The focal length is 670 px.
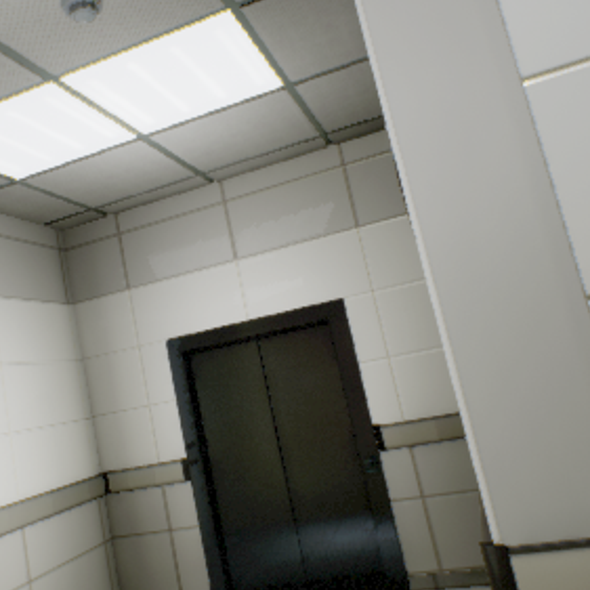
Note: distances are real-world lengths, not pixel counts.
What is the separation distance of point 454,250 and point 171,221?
431cm

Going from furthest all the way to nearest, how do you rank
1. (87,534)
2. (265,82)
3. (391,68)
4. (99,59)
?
(87,534)
(265,82)
(99,59)
(391,68)

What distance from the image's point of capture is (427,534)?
4914mm

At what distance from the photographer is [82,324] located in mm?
5708

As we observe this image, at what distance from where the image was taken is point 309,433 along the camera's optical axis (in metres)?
5.28

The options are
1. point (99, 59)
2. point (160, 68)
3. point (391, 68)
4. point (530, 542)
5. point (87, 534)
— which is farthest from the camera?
point (87, 534)

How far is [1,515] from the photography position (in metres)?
4.23

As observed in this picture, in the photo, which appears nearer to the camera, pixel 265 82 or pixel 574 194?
pixel 574 194

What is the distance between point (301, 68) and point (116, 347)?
2.94m

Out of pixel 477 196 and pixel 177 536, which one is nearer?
pixel 477 196

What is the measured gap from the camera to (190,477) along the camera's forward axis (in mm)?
5333

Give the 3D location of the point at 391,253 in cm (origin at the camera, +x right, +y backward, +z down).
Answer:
(69, -511, -32)

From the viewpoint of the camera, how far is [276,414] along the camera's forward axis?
5352mm

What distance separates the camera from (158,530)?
540cm

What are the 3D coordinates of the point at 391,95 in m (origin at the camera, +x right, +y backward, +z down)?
(0.22, -1.60, -0.47)

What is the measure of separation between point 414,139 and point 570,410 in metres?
0.67

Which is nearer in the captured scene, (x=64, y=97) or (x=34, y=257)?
(x=64, y=97)

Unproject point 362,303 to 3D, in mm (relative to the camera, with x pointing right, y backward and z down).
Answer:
(472, -5138, 55)

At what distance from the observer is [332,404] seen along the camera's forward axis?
525 centimetres

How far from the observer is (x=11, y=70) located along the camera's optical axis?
3.09 m

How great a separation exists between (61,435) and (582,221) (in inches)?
180

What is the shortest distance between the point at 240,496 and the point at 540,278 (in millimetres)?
4314

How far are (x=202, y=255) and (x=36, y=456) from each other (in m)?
2.02
